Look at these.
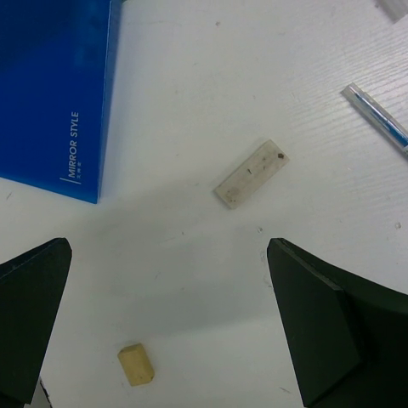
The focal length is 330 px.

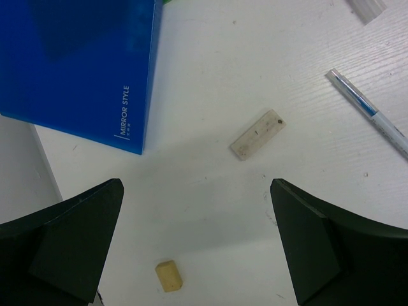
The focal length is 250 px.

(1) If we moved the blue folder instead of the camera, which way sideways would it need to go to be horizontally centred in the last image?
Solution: Right
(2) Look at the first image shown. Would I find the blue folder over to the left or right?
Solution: Left
